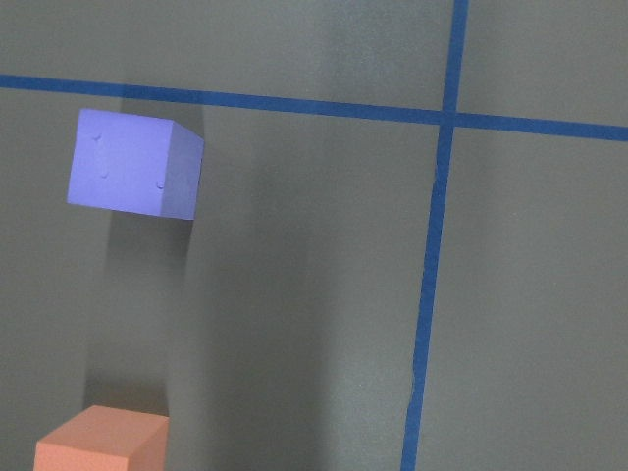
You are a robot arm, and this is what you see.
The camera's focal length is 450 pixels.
How far off is pixel 606,275 from whoever took this picture (centimetres)?
31.6 centimetres
How far off is pixel 306,349 from whoever took this picture (centimetres)?
33.2 centimetres
How far off is the purple block at 131,162 from whoever took this picture (centimetres)?
27.6 centimetres
How far off is the orange block at 98,442 from whoever took this picture (centimetres)?
28.3 centimetres
How far off is pixel 494,308 from whoever took this picture (centimetres)?
32.2 centimetres
How far off is pixel 391,355 from whoever took this picture (centimetres)?
32.8 centimetres
